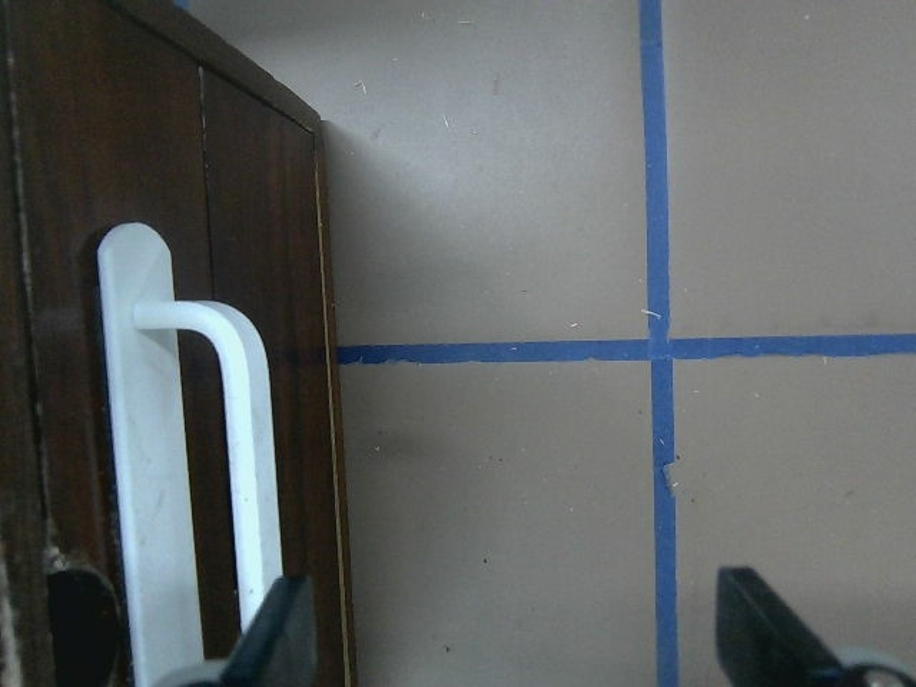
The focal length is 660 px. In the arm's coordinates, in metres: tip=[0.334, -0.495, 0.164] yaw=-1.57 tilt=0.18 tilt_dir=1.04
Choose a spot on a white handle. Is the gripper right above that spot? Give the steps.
White handle: pixel (140, 311)
Going straight down, the gripper lands at: (542, 458)
Gap right in the picture ≈ -0.094 m
Gap up in the picture ≈ 0.069 m
Picture right, in the arm's axes = (cos(yaw), sin(yaw)) = (cos(-1.57), sin(-1.57)) = (0.001, -1.000)
Picture up, in the arm's axes = (-sin(yaw), cos(yaw)) = (1.000, 0.001)
Move = gap right × picture right + gap up × picture up = -0.094 × (0.001, -1.000) + 0.069 × (1.000, 0.001) = (0.069, 0.094) m
Goal = tip + move = (0.334, -0.495) + (0.069, 0.094) = (0.403, -0.401) m
Distance to move = √(0.069² + 0.094²) = 0.117 m
Lined up (within 0.02 m)? 0.117 ≥ 0.02, so no
